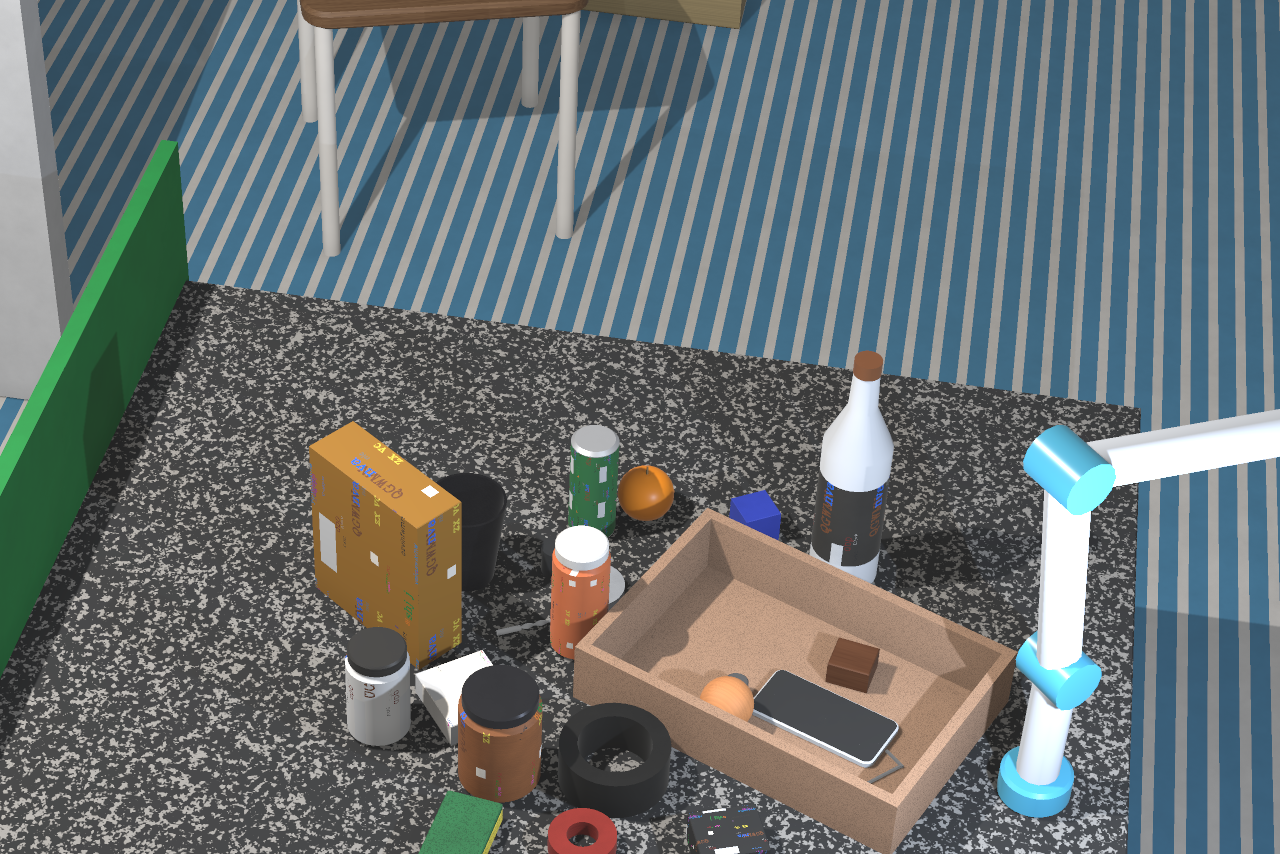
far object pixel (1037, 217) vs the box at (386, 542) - Pixel (1037, 217)
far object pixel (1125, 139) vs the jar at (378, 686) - Pixel (1125, 139)
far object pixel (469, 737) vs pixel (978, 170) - Pixel (978, 170)
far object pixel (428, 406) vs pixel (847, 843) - Pixel (428, 406)
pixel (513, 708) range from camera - 2.70 m
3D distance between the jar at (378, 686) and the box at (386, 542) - 0.16 m
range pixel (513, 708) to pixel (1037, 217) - 2.14 m
